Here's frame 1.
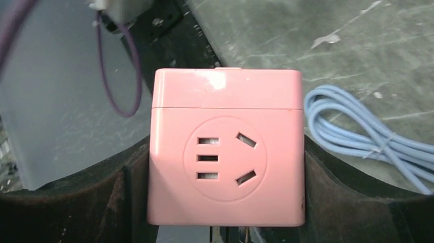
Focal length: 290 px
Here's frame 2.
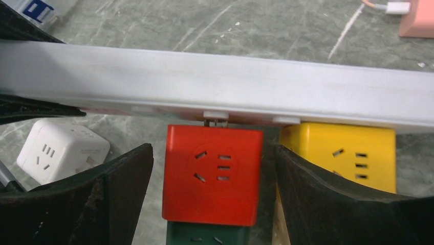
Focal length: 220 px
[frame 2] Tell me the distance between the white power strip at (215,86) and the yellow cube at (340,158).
The distance from the white power strip at (215,86) to the yellow cube at (340,158) is 8.3 centimetres.
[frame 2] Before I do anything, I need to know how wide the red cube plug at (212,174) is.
Edge to edge, the red cube plug at (212,174) spans 5.8 centimetres.
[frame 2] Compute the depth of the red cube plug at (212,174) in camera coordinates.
The red cube plug at (212,174) appears at a camera distance of 13.4 centimetres.
